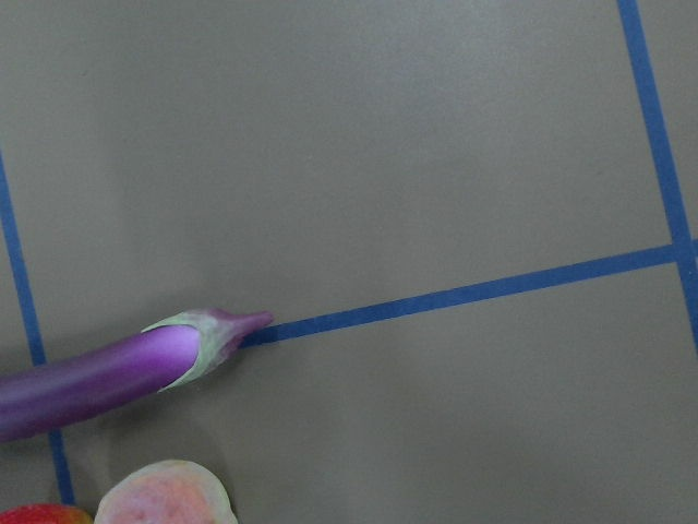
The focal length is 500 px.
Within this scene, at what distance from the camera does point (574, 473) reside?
286mm

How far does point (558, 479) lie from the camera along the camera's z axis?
28.7cm

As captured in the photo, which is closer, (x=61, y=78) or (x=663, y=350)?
(x=663, y=350)

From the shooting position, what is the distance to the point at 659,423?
0.920 feet

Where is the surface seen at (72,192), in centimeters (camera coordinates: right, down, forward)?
(-17.8, -4.3, 32.3)

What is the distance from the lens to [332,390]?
303mm

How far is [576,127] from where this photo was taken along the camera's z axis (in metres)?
0.285

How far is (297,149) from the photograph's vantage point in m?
0.304

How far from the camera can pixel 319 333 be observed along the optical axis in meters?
0.304

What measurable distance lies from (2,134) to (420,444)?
1.089ft

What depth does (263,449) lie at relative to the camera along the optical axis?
1.012 feet

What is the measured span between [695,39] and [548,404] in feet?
0.718

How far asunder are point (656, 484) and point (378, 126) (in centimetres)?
25.7

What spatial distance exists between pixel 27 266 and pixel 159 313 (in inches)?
3.77

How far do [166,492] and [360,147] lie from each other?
21.6 cm

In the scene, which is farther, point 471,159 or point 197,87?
point 197,87

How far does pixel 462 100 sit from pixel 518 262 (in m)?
0.099

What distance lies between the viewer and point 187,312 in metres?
0.288

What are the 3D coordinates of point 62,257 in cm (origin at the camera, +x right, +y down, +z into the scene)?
(-18.5, -0.2, 32.4)

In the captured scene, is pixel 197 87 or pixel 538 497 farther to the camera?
pixel 197 87

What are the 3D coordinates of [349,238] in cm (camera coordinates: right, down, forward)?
(0.0, -1.3, 30.1)
